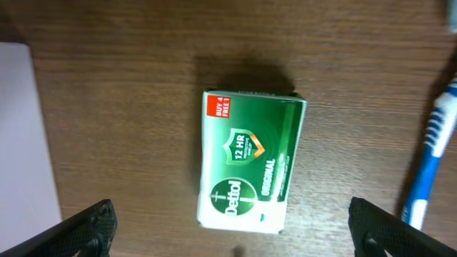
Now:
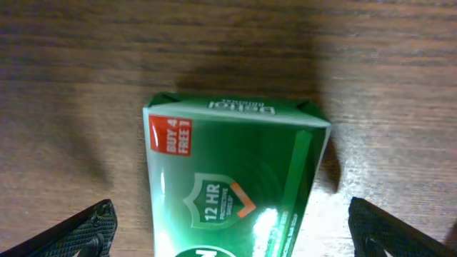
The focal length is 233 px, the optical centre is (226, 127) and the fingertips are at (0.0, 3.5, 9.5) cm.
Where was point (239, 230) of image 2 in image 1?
[255, 166]
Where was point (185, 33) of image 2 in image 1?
[223, 54]
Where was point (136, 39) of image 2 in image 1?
[195, 57]
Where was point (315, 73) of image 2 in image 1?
[294, 79]
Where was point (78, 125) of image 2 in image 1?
[155, 108]
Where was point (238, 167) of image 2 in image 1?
[255, 125]
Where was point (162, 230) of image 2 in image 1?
[208, 166]
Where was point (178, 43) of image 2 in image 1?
[218, 60]
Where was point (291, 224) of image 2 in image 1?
[286, 163]
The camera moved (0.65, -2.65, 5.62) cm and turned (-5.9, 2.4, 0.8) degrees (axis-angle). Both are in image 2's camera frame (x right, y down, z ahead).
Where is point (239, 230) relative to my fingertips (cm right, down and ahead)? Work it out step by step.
In image 1: (255, 166)
Lens distortion: small
Without the rotation = (255, 166) rotated by (5.9, -2.4, -0.8) degrees = (245, 141)
Parallax in y = 141 − 230 = -89 px
Pixels from centre = 141 − 127 = 14 px
Depth = (focal length × move down − pixels from centre × move ahead) ÷ parallax = (233 × (-2.65) − 14 × 5.62) ÷ (-89) = (-617.45 − 78.68) ÷ (-89) = -696.13 ÷ (-89) = 7.8 cm
Right of the camera = (x − centre x) × depth ÷ focal length = (239 − 226) × 7.8 ÷ 233 = 0.4 cm
Down from the camera = (y − centre y) × depth ÷ focal length = (230 − 127) × 7.8 ÷ 233 = 3.4 cm
From the fingertips = (right, down, depth) − fingertips = (0.4, 3.4, 7.8) − (0.0, 3.5, 9.5) = (0.4, -0.1, -1.7) cm
Between the fingers? yes
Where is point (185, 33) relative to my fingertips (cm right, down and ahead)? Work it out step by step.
In image 1: (223, 54)
Lens distortion: small
Without the rotation = (223, 54) rotated by (5.9, -2.4, -0.8) degrees = (212, 27)
Parallax in x = 212 − 185 = 27 px
Pixels from centre = 212 − 226 = -14 px
Depth = (focal length × move right − pixels from centre × move ahead) ÷ parallax = (233 × 0.65 − (-14) × 5.62) ÷ 27 = (151.45 − (-78.68)) ÷ 27 = 230.13 ÷ 27 = 8.5 cm
Right of the camera = (x − centre x) × depth ÷ focal length = (185 − 226) × 8.5 ÷ 233 = -1.5 cm
Down from the camera = (y − centre y) × depth ÷ focal length = (33 − 127) × 8.5 ÷ 233 = -3.4 cm
From the fingertips = (right, down, depth) − fingertips = (-1.5, -3.4, 8.5) − (0.0, 3.5, 9.5) = (-1.5, -6.9, -1.0) cm
Between the fingers? no
